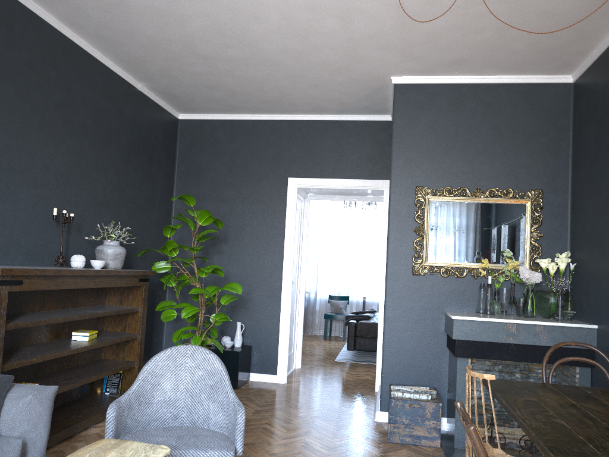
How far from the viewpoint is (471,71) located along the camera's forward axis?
445 centimetres

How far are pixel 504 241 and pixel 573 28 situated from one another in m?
1.69

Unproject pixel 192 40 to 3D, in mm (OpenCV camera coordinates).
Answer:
(-883, -1543, 4151)

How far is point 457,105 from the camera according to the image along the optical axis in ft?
15.1

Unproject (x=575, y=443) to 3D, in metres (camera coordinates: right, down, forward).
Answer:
(0.90, 0.68, 1.74)

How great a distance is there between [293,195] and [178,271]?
1601 millimetres

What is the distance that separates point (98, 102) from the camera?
454 cm

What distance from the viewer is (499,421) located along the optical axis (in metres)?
4.32

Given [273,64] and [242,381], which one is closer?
[273,64]

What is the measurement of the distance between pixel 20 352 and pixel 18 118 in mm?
1567

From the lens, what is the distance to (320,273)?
10408 mm

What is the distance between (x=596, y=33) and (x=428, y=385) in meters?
2.96

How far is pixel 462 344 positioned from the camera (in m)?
3.89

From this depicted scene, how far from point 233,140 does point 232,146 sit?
0.06m

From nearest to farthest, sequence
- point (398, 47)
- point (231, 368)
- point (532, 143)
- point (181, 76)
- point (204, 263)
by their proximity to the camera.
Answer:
point (398, 47) < point (532, 143) < point (181, 76) < point (231, 368) < point (204, 263)

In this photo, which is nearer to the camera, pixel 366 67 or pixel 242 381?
pixel 366 67

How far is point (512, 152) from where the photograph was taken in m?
4.50

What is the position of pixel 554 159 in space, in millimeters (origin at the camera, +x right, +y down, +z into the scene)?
(2105, -654, 4440)

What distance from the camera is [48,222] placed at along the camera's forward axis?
3949mm

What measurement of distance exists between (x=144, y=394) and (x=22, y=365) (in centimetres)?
101

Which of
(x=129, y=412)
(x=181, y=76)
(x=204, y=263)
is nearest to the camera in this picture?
(x=129, y=412)

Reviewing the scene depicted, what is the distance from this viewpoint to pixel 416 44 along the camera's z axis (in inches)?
158

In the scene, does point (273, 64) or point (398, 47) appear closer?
point (398, 47)
